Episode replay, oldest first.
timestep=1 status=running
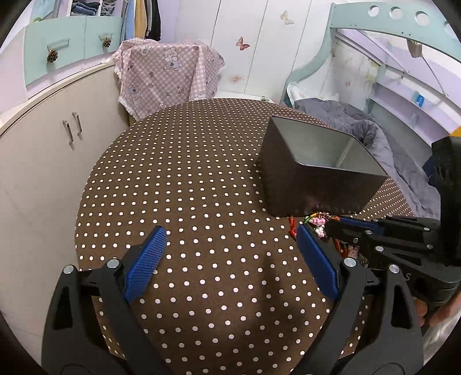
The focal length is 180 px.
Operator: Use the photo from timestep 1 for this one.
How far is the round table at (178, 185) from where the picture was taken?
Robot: Roughly 7.1 in.
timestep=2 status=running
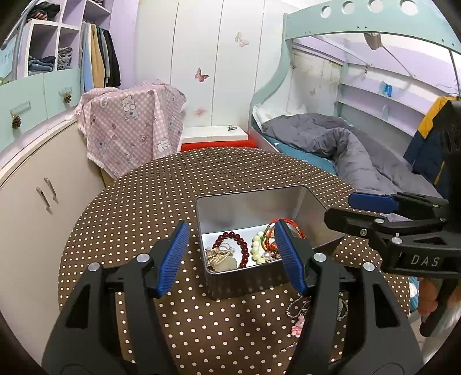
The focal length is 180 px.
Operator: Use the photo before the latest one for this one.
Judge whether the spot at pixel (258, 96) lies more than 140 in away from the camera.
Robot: Nope.
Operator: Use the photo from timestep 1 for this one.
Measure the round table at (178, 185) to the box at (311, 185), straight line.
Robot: Roughly 5.1 in.
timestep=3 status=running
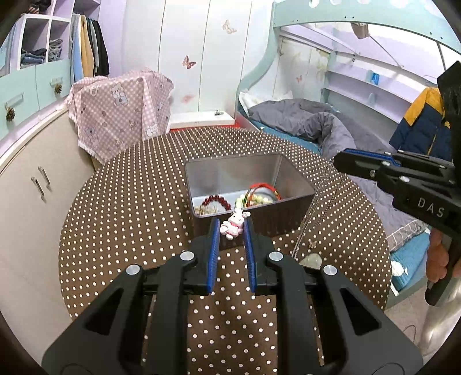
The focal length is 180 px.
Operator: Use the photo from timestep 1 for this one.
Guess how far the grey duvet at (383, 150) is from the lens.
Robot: Roughly 27.4 in.
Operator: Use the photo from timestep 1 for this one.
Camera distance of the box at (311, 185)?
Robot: Roughly 5.6 in.
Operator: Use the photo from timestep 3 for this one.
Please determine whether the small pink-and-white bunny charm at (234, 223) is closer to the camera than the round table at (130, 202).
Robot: Yep.
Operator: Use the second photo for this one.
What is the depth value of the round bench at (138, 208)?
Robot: Roughly 9.9 in.
